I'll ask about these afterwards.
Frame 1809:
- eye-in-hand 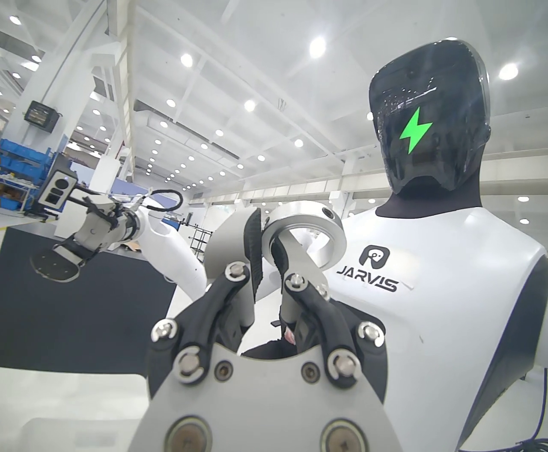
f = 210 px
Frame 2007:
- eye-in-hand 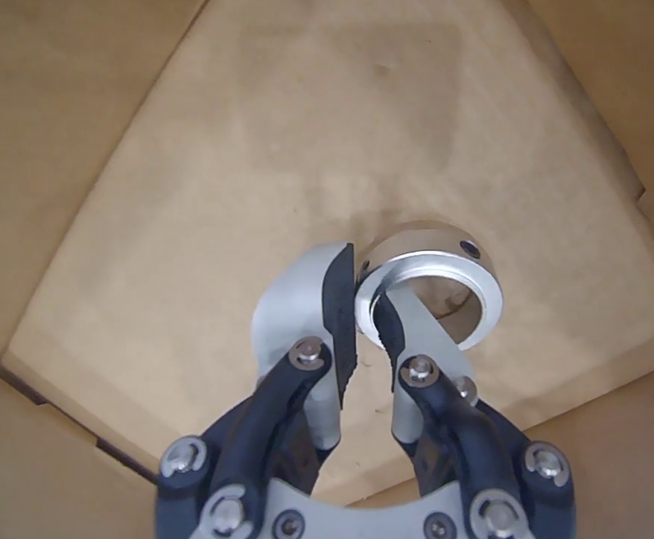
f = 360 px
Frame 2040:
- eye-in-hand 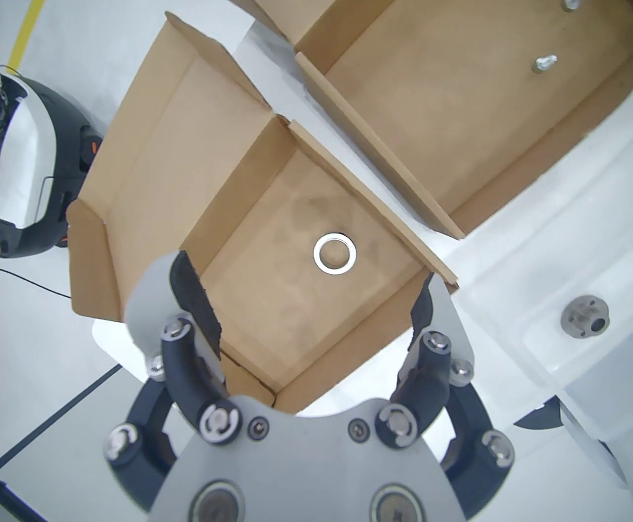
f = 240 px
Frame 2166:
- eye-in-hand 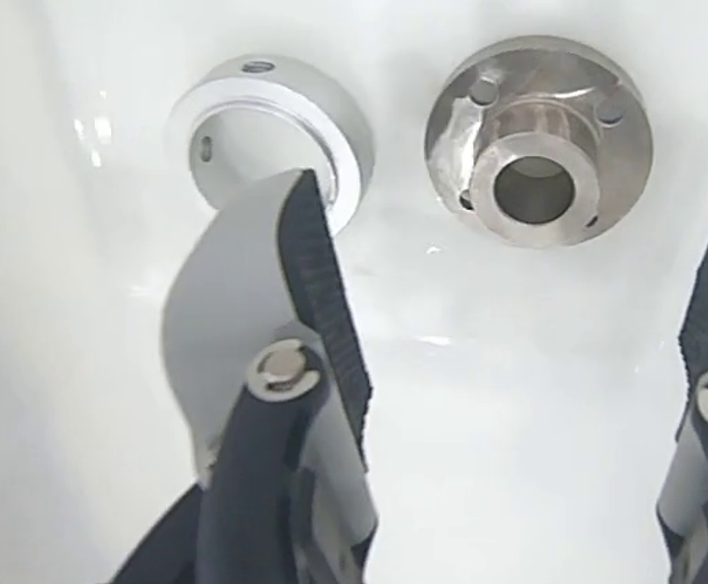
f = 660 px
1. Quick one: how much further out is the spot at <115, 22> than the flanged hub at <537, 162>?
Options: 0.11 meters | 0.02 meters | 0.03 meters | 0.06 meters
0.03 meters
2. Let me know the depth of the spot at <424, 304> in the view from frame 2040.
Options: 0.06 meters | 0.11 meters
0.11 meters
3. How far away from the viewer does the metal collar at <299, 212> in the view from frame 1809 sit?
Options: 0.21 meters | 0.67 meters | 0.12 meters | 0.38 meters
0.12 meters
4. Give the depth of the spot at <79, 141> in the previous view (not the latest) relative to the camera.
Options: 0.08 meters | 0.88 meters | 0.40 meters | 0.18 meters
0.88 meters
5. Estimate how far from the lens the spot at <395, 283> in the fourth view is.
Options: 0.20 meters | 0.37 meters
0.20 meters
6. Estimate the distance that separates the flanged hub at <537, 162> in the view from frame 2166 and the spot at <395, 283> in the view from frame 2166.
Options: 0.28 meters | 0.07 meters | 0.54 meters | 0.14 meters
0.07 meters
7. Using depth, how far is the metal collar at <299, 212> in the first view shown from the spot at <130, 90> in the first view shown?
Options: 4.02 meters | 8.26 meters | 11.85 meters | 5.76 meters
8.26 meters
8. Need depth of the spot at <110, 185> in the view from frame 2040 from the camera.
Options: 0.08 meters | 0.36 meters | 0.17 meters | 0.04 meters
0.36 meters
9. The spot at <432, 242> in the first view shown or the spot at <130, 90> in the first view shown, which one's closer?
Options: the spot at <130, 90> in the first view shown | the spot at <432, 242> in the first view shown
the spot at <432, 242> in the first view shown
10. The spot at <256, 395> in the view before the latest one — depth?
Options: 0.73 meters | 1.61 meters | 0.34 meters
0.34 meters
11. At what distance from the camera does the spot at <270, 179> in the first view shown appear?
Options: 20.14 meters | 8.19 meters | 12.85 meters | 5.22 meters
8.19 meters
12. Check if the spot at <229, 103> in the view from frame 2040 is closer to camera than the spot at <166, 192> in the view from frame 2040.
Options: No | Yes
Yes
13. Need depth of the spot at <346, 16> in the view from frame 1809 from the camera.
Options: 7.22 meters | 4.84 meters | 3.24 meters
3.24 meters
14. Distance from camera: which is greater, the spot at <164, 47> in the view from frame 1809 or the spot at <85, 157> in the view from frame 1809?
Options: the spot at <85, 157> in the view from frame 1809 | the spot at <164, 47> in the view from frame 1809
the spot at <85, 157> in the view from frame 1809
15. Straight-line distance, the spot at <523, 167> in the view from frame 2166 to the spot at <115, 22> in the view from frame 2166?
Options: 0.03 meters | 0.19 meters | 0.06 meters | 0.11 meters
0.11 meters
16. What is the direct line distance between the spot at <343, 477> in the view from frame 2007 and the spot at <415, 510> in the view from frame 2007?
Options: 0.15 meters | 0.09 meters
0.15 meters
